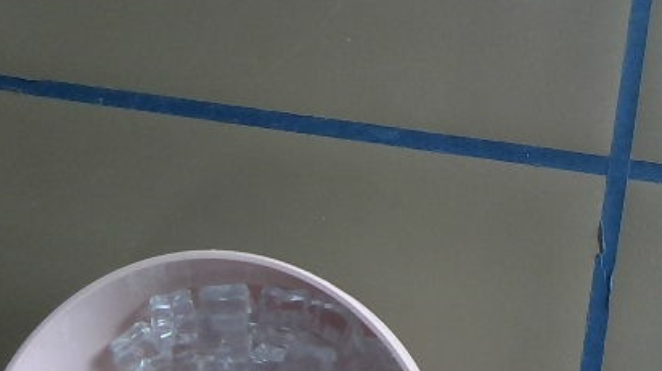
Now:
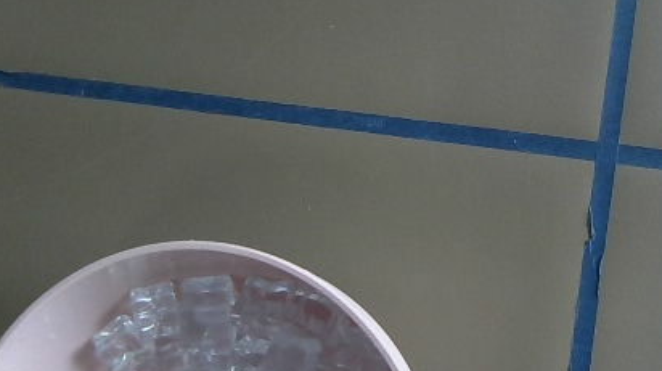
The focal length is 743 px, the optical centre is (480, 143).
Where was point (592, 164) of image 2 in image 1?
[603, 179]
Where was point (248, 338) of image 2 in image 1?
[263, 346]
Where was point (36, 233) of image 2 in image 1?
[52, 239]
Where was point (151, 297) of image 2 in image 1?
[169, 305]
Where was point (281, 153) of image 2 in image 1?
[297, 163]
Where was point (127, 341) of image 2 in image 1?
[145, 347]
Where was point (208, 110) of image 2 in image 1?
[225, 119]
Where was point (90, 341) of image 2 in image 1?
[108, 347]
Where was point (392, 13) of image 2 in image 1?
[408, 27]
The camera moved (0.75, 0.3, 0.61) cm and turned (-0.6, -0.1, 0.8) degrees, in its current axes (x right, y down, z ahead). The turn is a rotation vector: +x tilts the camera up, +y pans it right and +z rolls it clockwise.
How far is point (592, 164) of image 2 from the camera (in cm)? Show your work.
Match in image 1: (603, 179)
Lens distortion: small
Without the rotation = (603, 179) rotated by (0.6, 0.1, -0.8) degrees = (605, 169)
Parallax in x = 605 - 592 = 13 px
Pixels from centre = 605 - 480 = 125 px
Depth = (focal length * move right - pixels from centre * move ahead) / parallax = (743 * 0.75 - 125 * 0.61) / 13 = (557.25 - 76.25) / 13 = 481 / 13 = 37.0 cm
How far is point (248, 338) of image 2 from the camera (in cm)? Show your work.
Match in image 1: (263, 346)
Lens distortion: small
Without the rotation = (263, 346) rotated by (0.6, 0.1, -0.8) degrees = (268, 341)
Parallax in x = 268 - 248 = 20 px
Pixels from centre = 268 - 480 = -212 px
Depth = (focal length * move right - pixels from centre * move ahead) / parallax = (743 * 0.75 - (-212) * 0.61) / 20 = (557.25 - (-129.32)) / 20 = 686.57 / 20 = 34.3 cm
